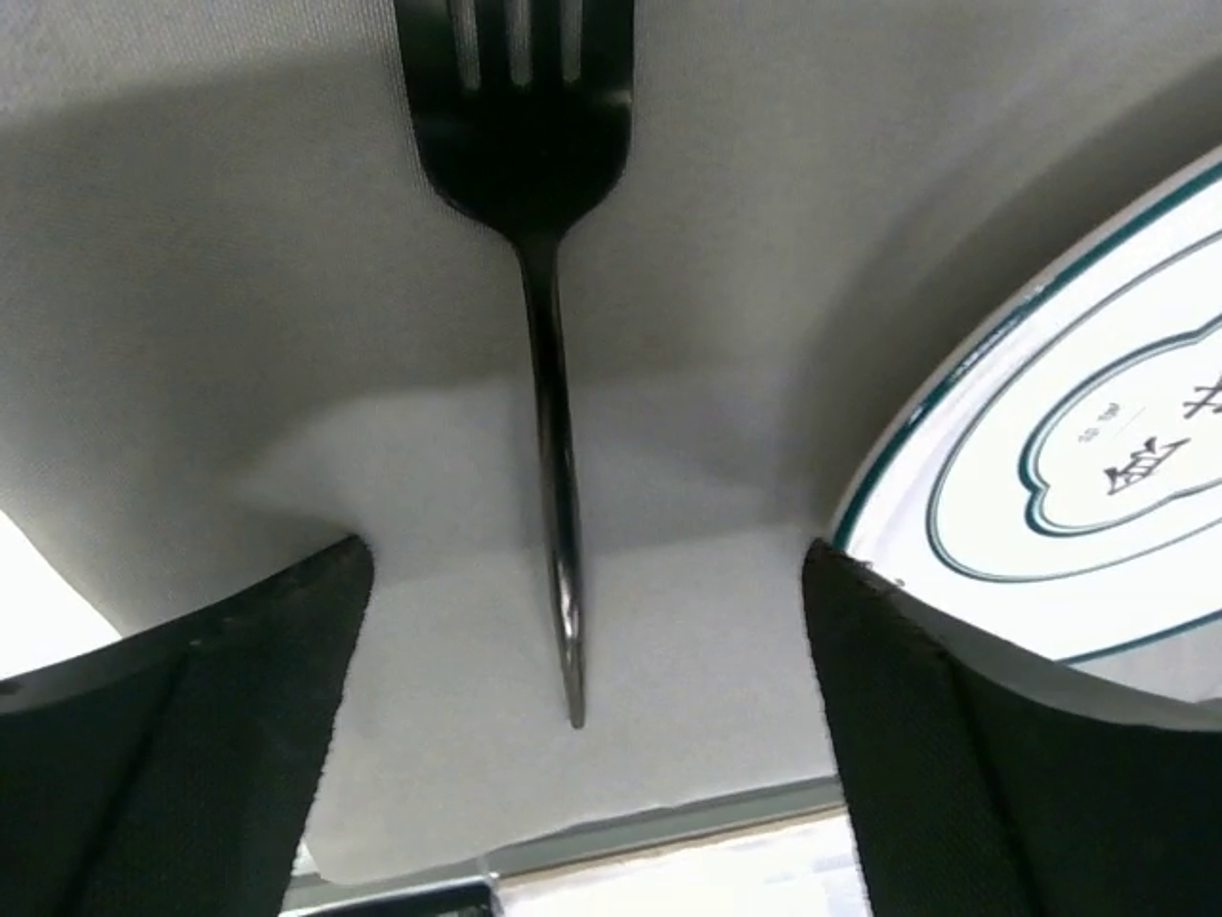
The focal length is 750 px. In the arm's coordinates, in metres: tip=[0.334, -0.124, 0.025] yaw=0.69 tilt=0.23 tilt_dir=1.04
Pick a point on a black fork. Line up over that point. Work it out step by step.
Black fork: pixel (545, 344)
Where the gripper would land: (580, 549)
Offset right in the image ≈ -0.003 m
Offset up in the image ≈ 0.051 m
Image right, in the arm's axes = (cos(yaw), sin(yaw)) = (cos(0.69), sin(0.69)) = (0.771, 0.637)
Image up, in the arm's axes = (-sin(yaw), cos(yaw)) = (-0.637, 0.771)
Move = offset right × image right + offset up × image up = -0.003 × (0.771, 0.637) + 0.051 × (-0.637, 0.771) = (-0.035, 0.037) m
Target = tip + move = (0.334, -0.124) + (-0.035, 0.037) = (0.299, -0.087) m
Distance to move = √((-0.035)² + 0.037²) = 0.051 m
Lined up to begin with (within 0.02 m)? 0.051 ≥ 0.02, so no
